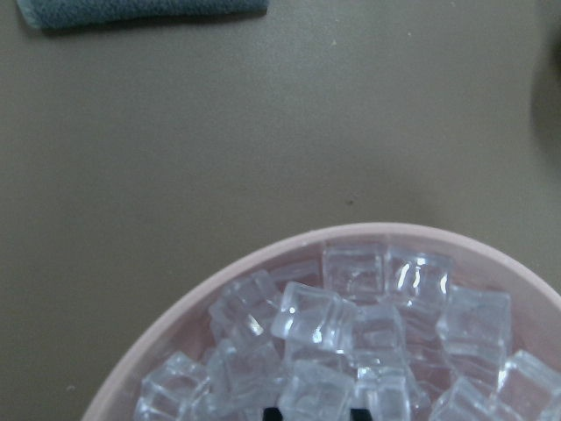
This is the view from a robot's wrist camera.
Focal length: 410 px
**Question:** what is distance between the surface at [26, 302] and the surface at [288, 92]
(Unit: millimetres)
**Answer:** 174 mm

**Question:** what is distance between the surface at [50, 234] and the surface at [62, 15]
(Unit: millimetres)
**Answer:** 108 mm

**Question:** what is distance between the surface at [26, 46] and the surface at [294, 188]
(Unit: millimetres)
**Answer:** 154 mm

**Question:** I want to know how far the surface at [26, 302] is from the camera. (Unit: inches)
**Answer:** 8 in

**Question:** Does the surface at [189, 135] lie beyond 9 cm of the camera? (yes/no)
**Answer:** yes

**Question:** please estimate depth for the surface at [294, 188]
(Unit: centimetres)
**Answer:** 23 cm

